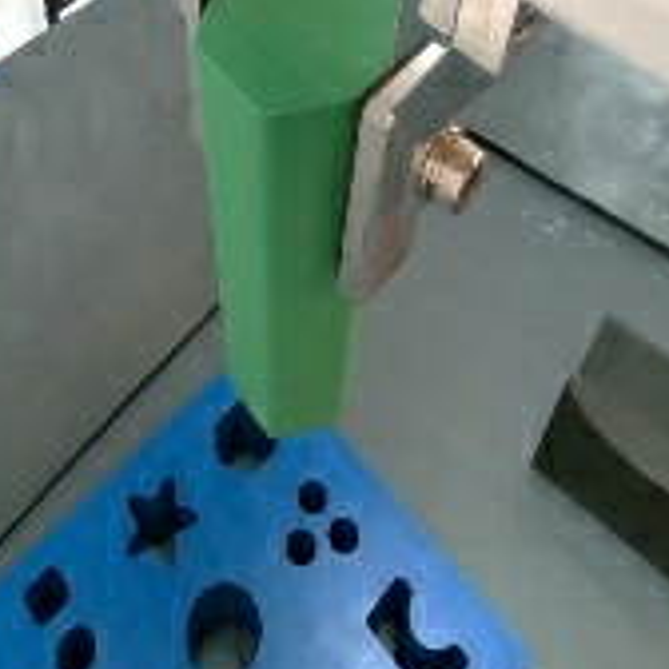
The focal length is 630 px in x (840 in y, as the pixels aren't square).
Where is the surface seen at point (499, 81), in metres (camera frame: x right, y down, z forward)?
(0.163, -0.189, 0.639)

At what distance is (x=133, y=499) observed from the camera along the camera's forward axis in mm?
383

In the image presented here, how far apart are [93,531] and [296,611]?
128 mm

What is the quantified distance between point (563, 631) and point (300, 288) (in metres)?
0.34

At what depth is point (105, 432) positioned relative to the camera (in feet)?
1.50

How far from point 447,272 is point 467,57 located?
464 millimetres

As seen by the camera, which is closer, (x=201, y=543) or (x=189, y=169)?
(x=201, y=543)

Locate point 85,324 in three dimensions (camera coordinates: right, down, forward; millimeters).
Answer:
(-184, -5, 443)

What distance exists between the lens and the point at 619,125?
1.960 ft

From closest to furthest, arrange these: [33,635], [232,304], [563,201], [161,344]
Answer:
1. [232,304]
2. [33,635]
3. [161,344]
4. [563,201]

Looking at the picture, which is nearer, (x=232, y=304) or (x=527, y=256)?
(x=232, y=304)

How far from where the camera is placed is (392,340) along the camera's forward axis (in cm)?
52.0

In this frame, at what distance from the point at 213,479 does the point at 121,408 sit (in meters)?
0.12

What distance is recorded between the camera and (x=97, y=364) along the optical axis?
45.0 cm

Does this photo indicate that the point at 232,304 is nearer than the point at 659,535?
Yes

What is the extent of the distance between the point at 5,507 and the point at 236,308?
326 mm

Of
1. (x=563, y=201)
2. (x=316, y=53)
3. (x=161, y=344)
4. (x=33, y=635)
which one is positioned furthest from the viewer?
(x=563, y=201)

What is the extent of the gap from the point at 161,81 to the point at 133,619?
0.31m

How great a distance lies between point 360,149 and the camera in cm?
11.7

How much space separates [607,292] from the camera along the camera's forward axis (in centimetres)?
56.3

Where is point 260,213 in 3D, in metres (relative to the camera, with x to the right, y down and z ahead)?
(-0.015, -0.019, 0.128)

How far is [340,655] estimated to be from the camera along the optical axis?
34.5cm

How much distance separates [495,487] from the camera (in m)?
0.46
